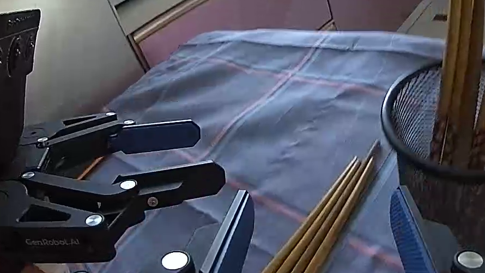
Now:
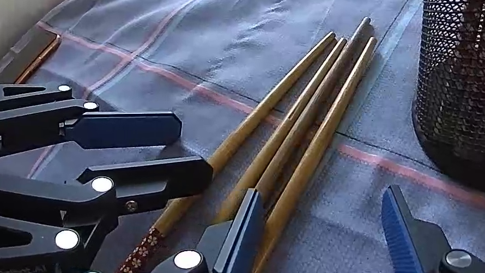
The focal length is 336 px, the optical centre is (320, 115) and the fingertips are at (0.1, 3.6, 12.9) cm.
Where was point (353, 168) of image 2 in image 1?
[357, 256]
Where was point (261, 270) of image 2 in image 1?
out of view
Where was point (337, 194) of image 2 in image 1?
[345, 272]
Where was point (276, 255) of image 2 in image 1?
out of view
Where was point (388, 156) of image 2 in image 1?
[381, 249]
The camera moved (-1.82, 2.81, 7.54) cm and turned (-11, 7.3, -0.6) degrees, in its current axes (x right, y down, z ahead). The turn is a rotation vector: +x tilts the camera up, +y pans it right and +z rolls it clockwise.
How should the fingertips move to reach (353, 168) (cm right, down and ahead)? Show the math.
Match in image 1: (357, 256)
Lens distortion: large, but it mostly cancels out here
Corrected for the turn = (357, 256) rotated by (11, -7.3, 0.6) degrees = (312, 185)
Parallax in x = 312 - 353 = -41 px
Pixels from centre = 312 - 320 = -8 px
Depth = (focal length * move right - pixels from centre * move ahead) / parallax = (336 * (-1.82) - (-8) * 7.54) / (-41) = (-611.52 - (-60.32)) / (-41) = -551.2 / (-41) = 13.4 cm
Right of the camera = (x - centre x) * depth / focal length = (353 - 320) * 13.4 / 336 = 1.3 cm
Down from the camera = (y - centre y) * depth / focal length = (168 - 115) * 13.4 / 336 = 2.1 cm
From the fingertips = (right, down, depth) - fingertips = (1.3, 2.1, 13.4) - (0.1, 3.6, 12.9) = (1.2, -1.5, 0.5) cm
If I closed now, would that point be between the fingertips? maybe
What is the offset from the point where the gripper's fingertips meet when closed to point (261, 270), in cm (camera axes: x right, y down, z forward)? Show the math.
Match in image 1: out of view, so can't triangulate
Depth ≈ 11.6 cm
Right of the camera ≈ -2.3 cm
Down from the camera ≈ 5.9 cm
From the fingertips = (right, down, depth) - fingertips = (-2.3, 5.9, 11.6) - (0.1, 3.6, 12.9) = (-2.4, 2.3, -1.3) cm
If I closed now, would that point be between the fingertips? no
